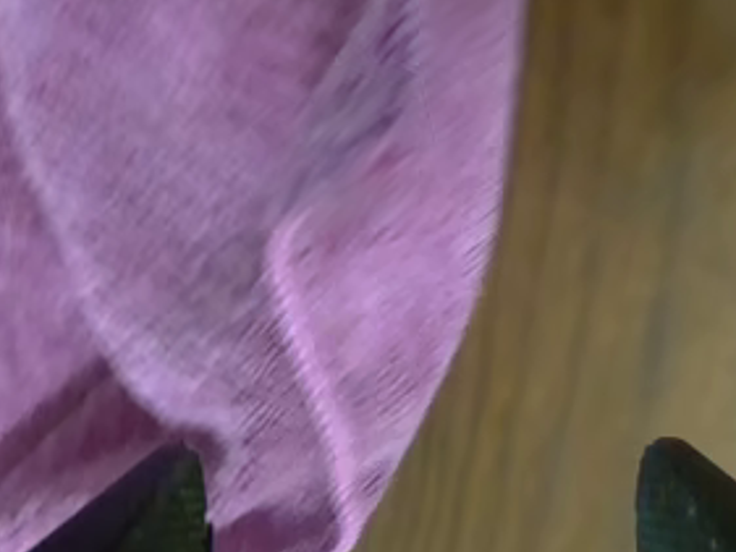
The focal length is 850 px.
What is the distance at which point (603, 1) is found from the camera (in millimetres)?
134

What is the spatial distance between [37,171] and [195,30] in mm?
41

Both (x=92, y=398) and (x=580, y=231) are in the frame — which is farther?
(x=92, y=398)

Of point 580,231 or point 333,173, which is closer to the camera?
point 333,173

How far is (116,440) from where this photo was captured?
0.193m

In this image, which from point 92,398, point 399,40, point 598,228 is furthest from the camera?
point 92,398

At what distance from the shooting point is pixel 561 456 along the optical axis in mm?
172

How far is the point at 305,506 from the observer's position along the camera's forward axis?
17.9 cm

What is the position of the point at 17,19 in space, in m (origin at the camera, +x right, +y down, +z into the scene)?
(-0.067, -0.049, 0.162)

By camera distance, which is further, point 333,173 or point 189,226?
point 189,226

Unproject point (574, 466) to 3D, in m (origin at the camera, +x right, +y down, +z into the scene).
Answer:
(0.041, 0.038, 0.171)

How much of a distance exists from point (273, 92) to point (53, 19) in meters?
0.044

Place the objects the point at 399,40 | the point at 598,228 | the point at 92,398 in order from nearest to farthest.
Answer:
the point at 399,40 → the point at 598,228 → the point at 92,398

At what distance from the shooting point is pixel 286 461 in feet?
0.564

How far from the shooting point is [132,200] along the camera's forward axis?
0.548 ft

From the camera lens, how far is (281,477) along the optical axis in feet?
0.576

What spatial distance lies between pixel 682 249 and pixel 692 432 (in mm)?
35

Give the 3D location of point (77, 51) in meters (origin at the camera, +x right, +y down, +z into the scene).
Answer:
(-0.056, -0.044, 0.164)

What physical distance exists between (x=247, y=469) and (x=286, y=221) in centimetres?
6.4

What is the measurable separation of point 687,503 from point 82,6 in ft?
0.459

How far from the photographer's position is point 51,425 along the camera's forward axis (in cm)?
20.8

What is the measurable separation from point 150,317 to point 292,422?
3.3 centimetres

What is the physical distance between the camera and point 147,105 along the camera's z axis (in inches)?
6.66
